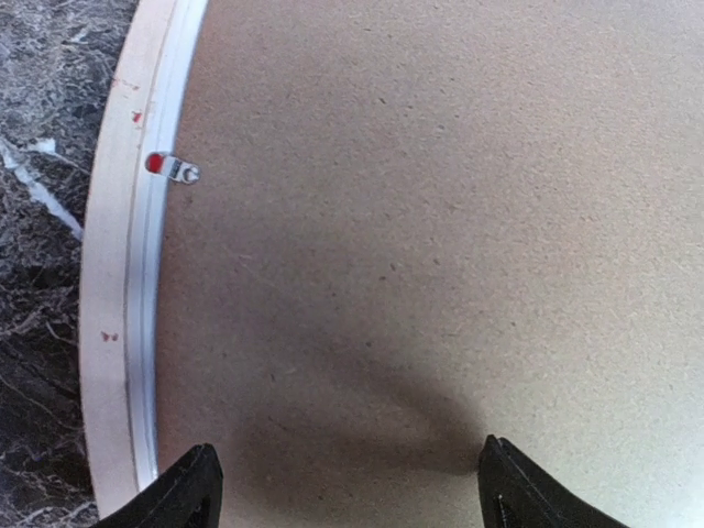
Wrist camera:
Where in the image do you see the brown backing board, and how far from the camera (in centimetres)?
(440, 220), 11cm
Report the depth value at point (103, 58). Report lengths in centimetres. No need to be exact. Leave out the unit.
12
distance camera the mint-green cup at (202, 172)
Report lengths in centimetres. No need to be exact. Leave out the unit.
mint-green cup not found
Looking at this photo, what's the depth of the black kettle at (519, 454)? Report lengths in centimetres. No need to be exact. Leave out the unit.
can't see any black kettle
